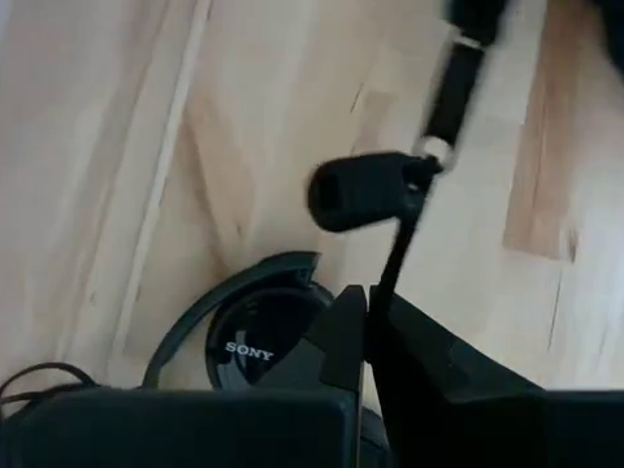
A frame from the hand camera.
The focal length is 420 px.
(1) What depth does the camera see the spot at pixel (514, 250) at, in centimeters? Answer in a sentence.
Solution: The range from the camera to the spot at pixel (514, 250) is 23.2 centimeters.
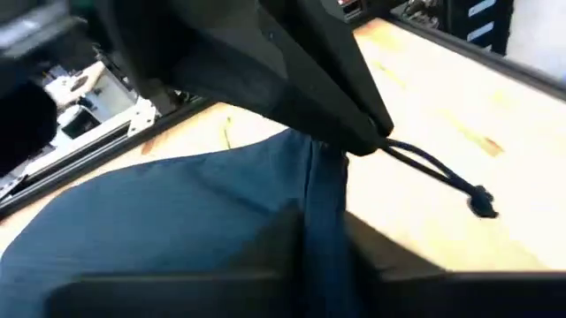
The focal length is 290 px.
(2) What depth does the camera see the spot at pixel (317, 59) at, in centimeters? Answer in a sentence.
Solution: The range from the camera to the spot at pixel (317, 59) is 8.7 centimeters.
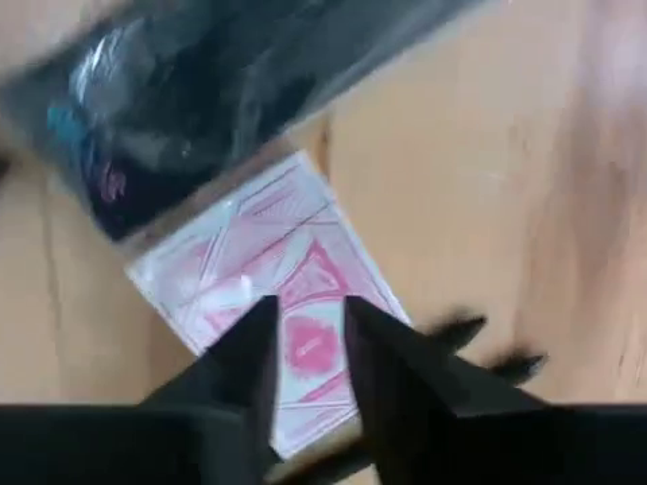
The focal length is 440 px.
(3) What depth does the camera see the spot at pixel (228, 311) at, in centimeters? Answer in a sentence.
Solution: The range from the camera to the spot at pixel (228, 311) is 13.9 centimeters.
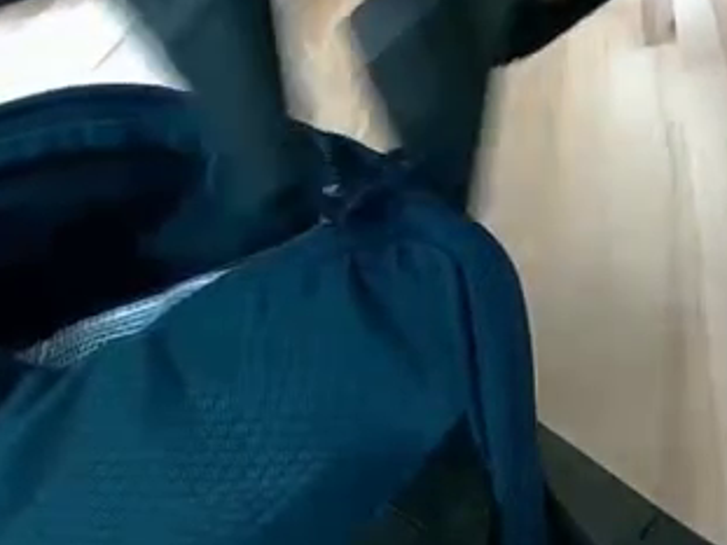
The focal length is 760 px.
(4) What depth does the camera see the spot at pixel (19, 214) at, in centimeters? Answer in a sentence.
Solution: The range from the camera to the spot at pixel (19, 214) is 22.8 centimeters.
